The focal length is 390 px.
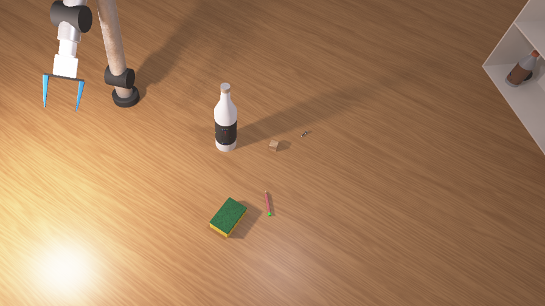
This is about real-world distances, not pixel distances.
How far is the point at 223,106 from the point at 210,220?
0.365 m

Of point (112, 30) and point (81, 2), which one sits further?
point (112, 30)

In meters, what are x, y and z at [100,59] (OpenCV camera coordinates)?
(-0.719, -0.393, 1.631)

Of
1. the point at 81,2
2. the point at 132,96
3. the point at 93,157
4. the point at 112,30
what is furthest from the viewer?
the point at 132,96

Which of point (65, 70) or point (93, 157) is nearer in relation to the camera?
point (65, 70)

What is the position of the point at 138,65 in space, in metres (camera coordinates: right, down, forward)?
(-0.560, -0.365, 1.629)

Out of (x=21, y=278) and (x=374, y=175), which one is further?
(x=374, y=175)

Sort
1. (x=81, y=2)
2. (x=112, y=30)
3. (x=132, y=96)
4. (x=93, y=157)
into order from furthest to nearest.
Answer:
(x=132, y=96) > (x=93, y=157) > (x=112, y=30) > (x=81, y=2)

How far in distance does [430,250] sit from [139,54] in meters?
1.369

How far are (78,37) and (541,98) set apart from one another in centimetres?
185.4

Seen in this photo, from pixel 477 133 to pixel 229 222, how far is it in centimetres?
107.7

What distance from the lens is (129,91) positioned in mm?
1472

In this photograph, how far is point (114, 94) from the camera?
148.4cm

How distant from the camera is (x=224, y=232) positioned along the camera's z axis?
1.215 meters

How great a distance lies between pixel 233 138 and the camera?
1.375 metres

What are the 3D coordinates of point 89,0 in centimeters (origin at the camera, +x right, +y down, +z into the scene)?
(-86.5, -71.9, 183.9)

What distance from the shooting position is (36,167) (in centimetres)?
131.7

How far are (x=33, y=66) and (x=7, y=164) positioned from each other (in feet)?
1.557

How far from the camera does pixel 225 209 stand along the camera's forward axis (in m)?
1.256

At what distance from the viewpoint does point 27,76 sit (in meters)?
1.542

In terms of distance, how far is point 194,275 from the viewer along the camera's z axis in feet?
3.812

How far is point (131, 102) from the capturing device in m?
1.483

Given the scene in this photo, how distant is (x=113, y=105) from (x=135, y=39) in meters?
0.392
